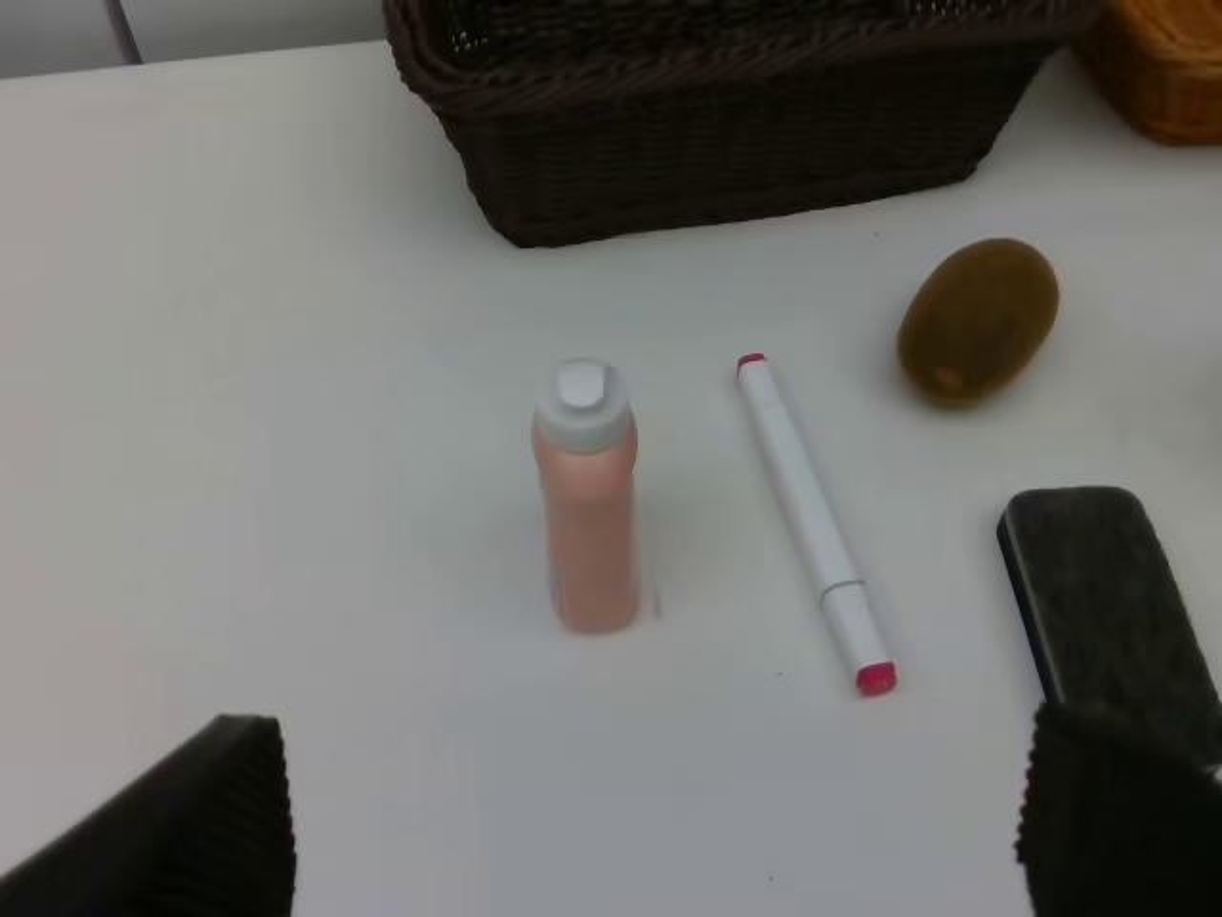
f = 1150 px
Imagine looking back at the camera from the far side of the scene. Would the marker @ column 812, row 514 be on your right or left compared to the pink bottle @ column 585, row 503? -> left
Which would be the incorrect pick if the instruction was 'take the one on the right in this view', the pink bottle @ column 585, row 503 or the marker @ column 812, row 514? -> the pink bottle
